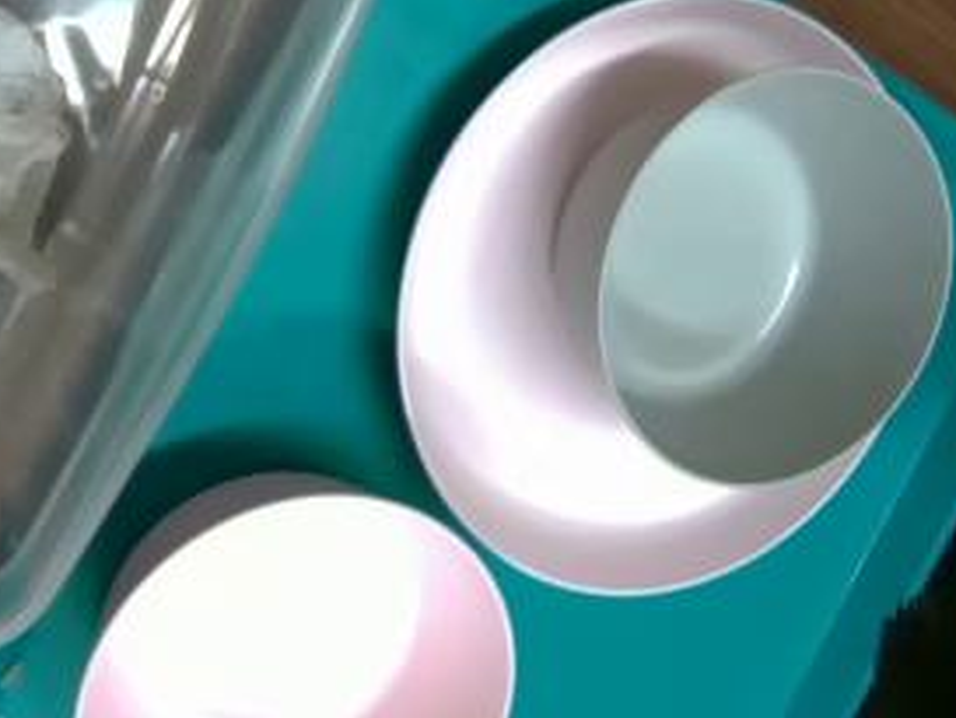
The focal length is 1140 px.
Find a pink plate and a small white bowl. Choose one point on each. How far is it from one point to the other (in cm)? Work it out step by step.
Pink plate: at (558, 488), depth ≈ 35.9 cm
Small white bowl: at (302, 667), depth ≈ 33.9 cm
Difference across the image ≈ 9.4 cm
Depth difference = 35.9 - 33.9 = 2.0 cm
Total distance = sqrt(difference across the image^2 + depth difference^2) = sqrt(9.4^2 + 2.0^2) = 9.6 cm
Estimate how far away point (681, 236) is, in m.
0.357
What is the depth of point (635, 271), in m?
0.355
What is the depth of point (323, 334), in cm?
33.2
